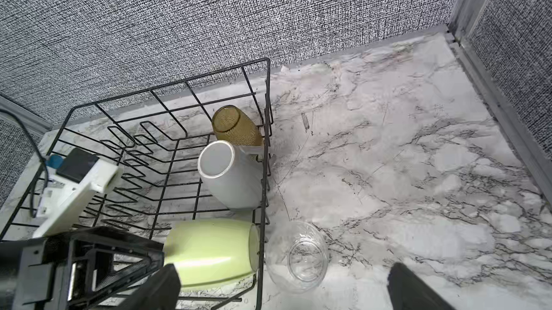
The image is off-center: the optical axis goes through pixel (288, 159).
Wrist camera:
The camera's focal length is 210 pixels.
Prompt: hey, could you tell me where the amber tumbler is compared to the gripper's fingertips? i'd like x, y, z in inches, with the camera's axes being x right, y up, z backward.
Response: (-2.8, 3.5, -9.1)

Prompt: Find the displacement vector from the gripper fingertips to the pale green cup, in inches, with components along the camera axes, x right, y up, z backward.
Response: (-3.2, -2.1, -6.2)

Prompt: what's the x/y/z offset of the mug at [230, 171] from the fingertips in inches? camera axes: x right, y up, z backward
Response: (-2.4, 1.3, -6.6)

